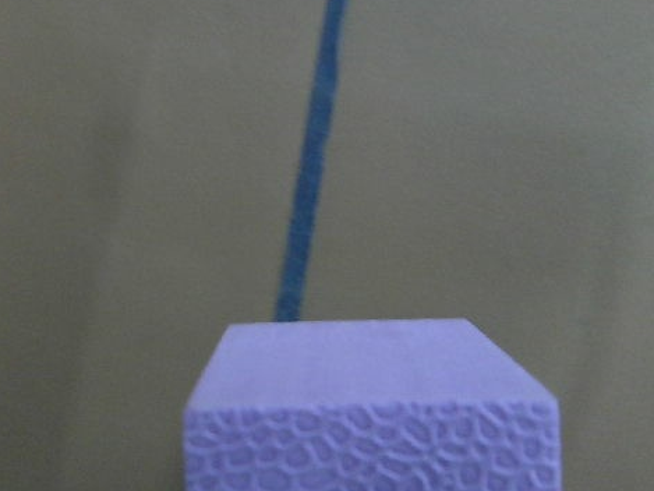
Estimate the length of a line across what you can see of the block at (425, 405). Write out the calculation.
Actual size ≈ 6.3 cm
Edge pixels: (186, 405), (557, 405)
Size in the image = 557 − 186 = 371 px
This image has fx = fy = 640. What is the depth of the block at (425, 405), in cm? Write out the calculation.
Depth = focal length × actual size / size in the image = 640 × 6.3 / 371 = 10.9 cm
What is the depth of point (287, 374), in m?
0.122
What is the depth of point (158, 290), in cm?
26.2
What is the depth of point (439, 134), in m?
0.257
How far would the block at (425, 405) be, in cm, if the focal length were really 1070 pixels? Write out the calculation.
Depth = focal length × actual size / size in the image = 1070 × 6.3 / 371 = 18.2 cm
